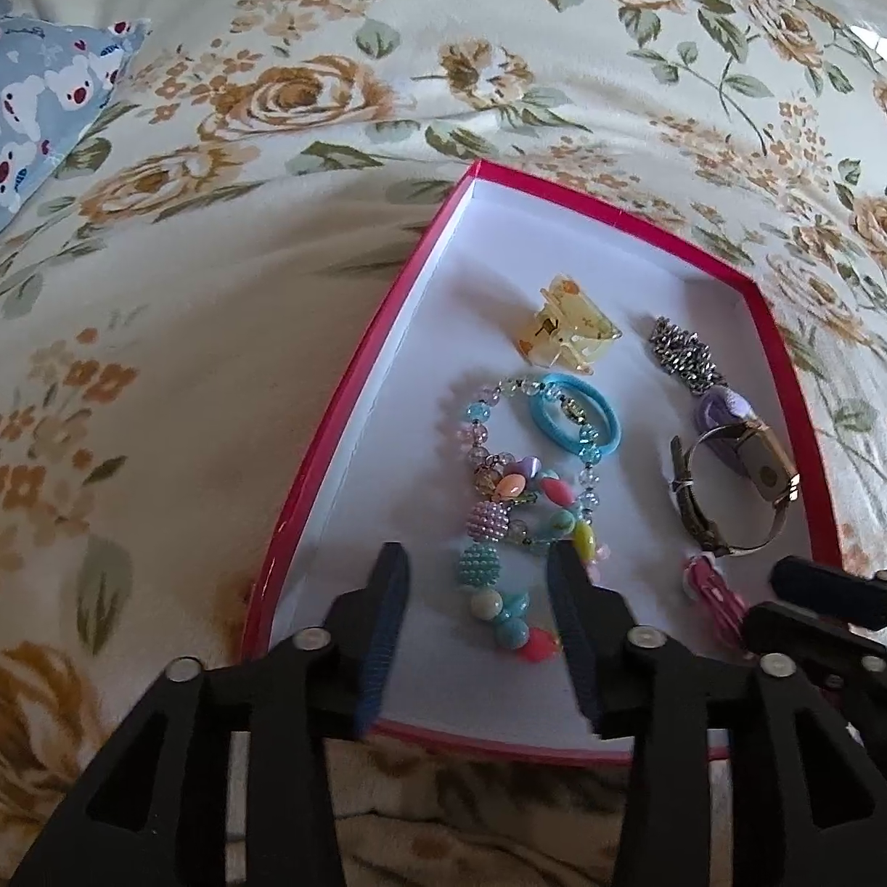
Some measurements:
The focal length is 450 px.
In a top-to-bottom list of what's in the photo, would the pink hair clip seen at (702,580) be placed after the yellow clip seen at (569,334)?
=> yes
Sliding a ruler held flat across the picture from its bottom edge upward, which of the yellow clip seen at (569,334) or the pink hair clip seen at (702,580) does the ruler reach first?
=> the pink hair clip
